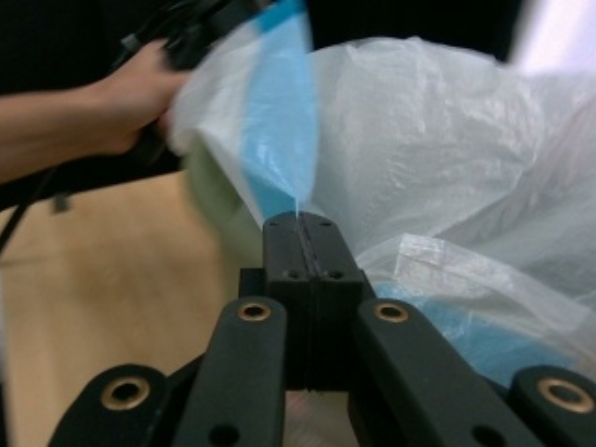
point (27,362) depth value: 11.9 inches
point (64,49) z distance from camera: 37.6 inches
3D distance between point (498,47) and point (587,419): 61.0 inches
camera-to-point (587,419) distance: 2.1 inches
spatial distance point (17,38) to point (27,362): 36.2 inches
